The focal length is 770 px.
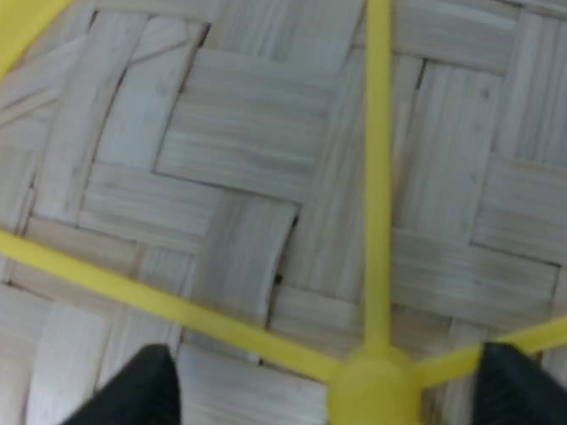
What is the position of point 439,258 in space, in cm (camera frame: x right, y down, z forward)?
(2.5, 0.8, 12.3)

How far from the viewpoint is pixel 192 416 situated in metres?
0.126

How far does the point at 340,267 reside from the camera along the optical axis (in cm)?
12.5

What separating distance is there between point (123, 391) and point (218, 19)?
70 millimetres

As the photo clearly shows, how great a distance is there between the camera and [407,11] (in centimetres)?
13.1

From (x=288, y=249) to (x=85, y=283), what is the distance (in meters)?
0.036

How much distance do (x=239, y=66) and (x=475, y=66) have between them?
4.0cm

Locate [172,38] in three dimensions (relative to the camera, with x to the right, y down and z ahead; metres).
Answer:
(-0.020, -0.031, 0.138)

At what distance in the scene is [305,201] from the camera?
0.417ft

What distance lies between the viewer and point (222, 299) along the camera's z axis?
127mm

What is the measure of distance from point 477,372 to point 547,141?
39mm

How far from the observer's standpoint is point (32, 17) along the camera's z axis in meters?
0.149

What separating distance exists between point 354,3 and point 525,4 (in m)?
0.029

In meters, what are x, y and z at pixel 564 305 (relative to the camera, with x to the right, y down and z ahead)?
(0.044, 0.015, 0.119)

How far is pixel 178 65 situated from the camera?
13.6 centimetres

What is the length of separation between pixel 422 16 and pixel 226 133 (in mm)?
39

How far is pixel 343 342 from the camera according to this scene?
123mm

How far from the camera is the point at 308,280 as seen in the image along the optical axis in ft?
0.411
